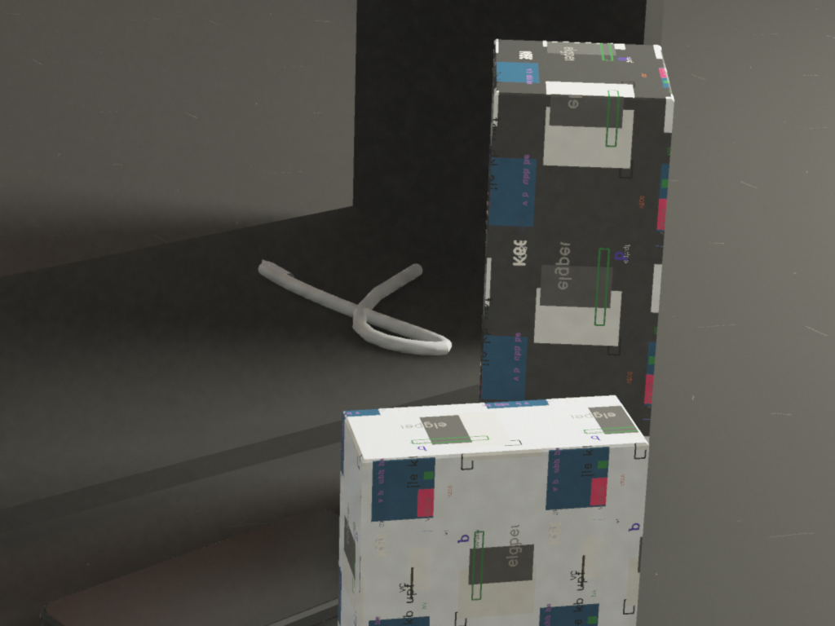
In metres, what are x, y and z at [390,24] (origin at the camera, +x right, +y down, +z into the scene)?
(-0.014, -0.157, 1.254)

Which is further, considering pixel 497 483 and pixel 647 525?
pixel 647 525

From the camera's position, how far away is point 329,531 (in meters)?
0.95

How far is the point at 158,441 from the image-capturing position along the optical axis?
3.361 feet

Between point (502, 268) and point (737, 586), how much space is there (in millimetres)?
164

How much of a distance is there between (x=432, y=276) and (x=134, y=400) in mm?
218

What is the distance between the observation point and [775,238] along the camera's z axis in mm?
1324

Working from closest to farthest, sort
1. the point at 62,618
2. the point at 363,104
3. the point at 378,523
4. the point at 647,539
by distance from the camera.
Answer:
the point at 378,523 → the point at 62,618 → the point at 647,539 → the point at 363,104

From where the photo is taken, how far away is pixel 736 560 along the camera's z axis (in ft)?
3.15

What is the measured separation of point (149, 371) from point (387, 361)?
0.376 feet

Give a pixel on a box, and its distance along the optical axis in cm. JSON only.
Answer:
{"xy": [575, 222], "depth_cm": 90.2}

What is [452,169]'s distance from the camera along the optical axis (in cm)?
123.2

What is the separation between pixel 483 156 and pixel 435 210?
6.0 cm

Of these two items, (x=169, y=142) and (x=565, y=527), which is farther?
(x=169, y=142)

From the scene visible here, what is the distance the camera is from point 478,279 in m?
1.22

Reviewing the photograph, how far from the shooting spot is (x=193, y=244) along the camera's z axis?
1.26 meters

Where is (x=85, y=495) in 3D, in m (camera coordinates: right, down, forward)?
(-0.142, 0.078, 0.982)

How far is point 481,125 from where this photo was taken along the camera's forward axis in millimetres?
1203
